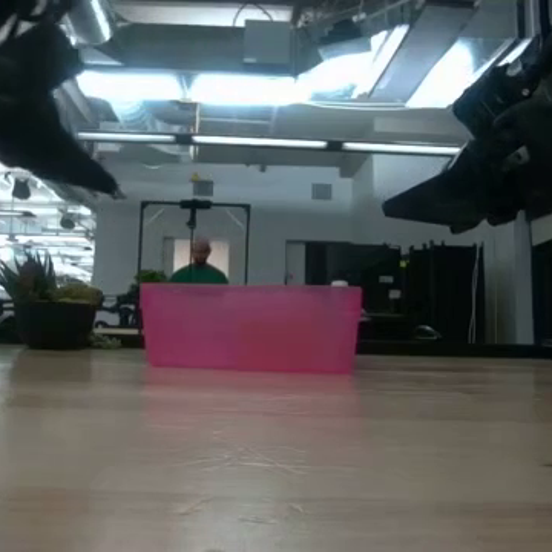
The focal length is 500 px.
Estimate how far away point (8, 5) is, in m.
0.42
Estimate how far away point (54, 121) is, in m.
0.39
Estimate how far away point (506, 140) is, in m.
0.38
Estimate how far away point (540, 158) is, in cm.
31.3
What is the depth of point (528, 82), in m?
0.37
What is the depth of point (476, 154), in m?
0.37
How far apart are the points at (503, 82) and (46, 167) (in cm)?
35.2
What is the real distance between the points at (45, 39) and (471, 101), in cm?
34.3
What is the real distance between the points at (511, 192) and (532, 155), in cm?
5.9
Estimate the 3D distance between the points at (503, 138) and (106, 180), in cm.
31.3
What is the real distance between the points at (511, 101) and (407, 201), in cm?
10.1
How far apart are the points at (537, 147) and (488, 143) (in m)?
0.12
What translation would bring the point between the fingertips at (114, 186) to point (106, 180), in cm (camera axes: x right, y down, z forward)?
-0.4, -0.3, -0.9
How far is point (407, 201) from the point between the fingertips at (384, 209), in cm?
2.0
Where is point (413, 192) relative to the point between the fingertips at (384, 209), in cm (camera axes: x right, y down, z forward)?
1.9, -1.2, -1.4
